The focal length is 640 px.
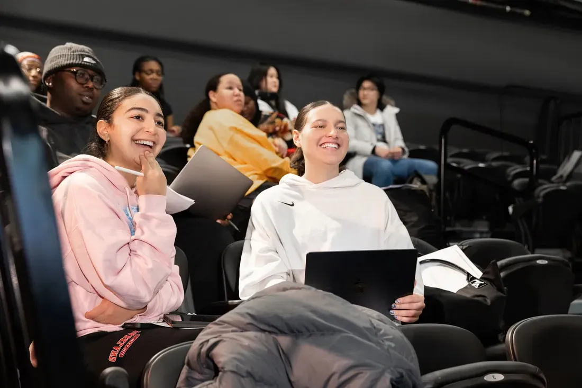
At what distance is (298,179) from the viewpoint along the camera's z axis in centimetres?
226

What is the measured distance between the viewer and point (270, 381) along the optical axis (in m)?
1.01

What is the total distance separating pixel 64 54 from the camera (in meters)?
2.44

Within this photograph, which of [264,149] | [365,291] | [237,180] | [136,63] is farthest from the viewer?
[136,63]

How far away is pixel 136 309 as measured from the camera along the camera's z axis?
1639 millimetres

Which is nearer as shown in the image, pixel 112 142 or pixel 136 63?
pixel 112 142

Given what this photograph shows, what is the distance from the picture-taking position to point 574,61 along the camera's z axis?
7.20 metres

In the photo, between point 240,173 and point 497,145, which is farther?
point 497,145

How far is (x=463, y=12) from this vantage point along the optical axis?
21.4 feet

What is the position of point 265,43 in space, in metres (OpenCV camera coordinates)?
(-0.21, -1.26, 5.38)

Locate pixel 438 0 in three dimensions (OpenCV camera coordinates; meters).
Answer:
(1.45, -1.90, 6.32)

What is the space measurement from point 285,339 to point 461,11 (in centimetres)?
611

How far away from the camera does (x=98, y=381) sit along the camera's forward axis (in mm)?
1118

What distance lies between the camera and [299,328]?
1.05m

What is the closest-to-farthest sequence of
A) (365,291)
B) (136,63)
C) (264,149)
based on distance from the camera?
1. (365,291)
2. (264,149)
3. (136,63)

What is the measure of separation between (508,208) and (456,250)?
89.8 inches

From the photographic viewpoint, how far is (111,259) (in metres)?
1.54

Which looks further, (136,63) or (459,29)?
(459,29)

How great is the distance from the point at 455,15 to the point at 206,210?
4887 mm

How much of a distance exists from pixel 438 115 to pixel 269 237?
190 inches

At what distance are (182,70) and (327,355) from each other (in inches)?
162

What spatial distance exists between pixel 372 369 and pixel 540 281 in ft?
4.99

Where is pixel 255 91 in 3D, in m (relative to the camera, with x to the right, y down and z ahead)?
(-0.21, -0.62, 3.91)
